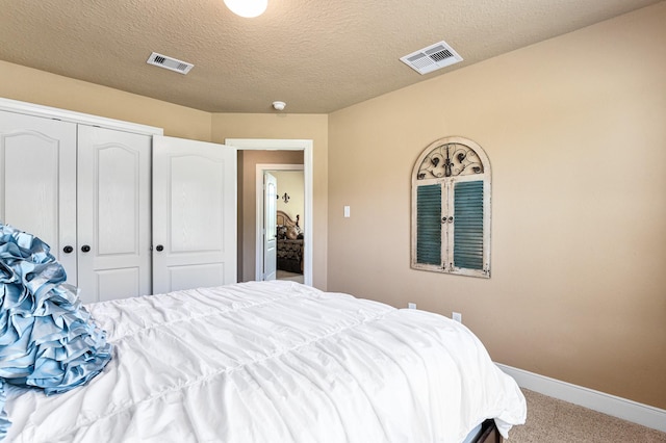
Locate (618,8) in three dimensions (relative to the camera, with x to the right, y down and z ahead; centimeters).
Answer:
(165, -123, 190)

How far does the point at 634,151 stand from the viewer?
1.93 metres

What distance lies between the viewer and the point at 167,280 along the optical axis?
309cm

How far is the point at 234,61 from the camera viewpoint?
250 centimetres

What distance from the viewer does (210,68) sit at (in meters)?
2.60

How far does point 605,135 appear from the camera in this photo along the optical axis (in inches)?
79.6

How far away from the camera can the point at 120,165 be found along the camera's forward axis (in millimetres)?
2869

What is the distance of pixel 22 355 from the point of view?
2.63 ft

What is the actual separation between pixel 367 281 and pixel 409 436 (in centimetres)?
244

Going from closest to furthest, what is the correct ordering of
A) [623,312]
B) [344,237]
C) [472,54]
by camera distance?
[623,312] < [472,54] < [344,237]

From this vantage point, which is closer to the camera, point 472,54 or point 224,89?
point 472,54

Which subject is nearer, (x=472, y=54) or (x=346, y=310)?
(x=346, y=310)

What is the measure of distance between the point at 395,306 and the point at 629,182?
6.34 ft

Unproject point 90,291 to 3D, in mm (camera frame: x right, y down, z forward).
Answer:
(-1999, 578, 2697)

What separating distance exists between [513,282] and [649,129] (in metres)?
1.20

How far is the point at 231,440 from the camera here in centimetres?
67

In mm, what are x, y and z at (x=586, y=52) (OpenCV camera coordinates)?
(1614, -1077, 2088)

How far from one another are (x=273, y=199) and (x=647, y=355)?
4960 mm

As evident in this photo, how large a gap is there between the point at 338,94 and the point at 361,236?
4.68 ft

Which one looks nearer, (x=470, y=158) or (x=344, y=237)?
(x=470, y=158)

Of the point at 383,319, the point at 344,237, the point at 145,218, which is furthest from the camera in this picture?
the point at 344,237

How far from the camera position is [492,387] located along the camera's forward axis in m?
1.29

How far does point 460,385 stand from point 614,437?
1374 mm
